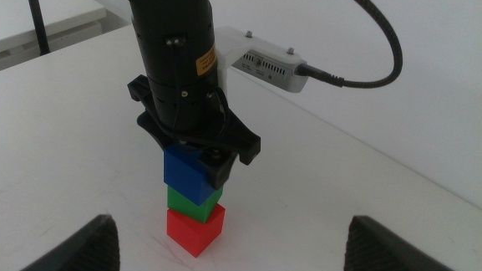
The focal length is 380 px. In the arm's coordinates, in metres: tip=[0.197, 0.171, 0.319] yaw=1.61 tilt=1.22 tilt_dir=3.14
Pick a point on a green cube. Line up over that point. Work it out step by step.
Green cube: at (199, 212)
Going straight down, the gripper lands: below the image
Error right in the image ≈ 0.002 m
Error up in the image ≈ 0.197 m
Image right, in the arm's axes = (cos(yaw), sin(yaw)) = (cos(1.61), sin(1.61)) = (-0.039, 0.999)
Image up, in the arm's axes = (-sin(yaw), cos(yaw)) = (-0.999, -0.039)
Move = error right × image right + error up × image up = 0.002 × (-0.039, 0.999) + 0.197 × (-0.999, -0.039) = (-0.197, -0.006) m
Target = tip + move = (0.197, 0.171) + (-0.197, -0.006) = (0.000, 0.165) m
Distance to move = √((-0.197)² + (-0.006)²) = 0.197 m
Lined up before the move (within 0.02 m)? 0.197 ≥ 0.02, so no
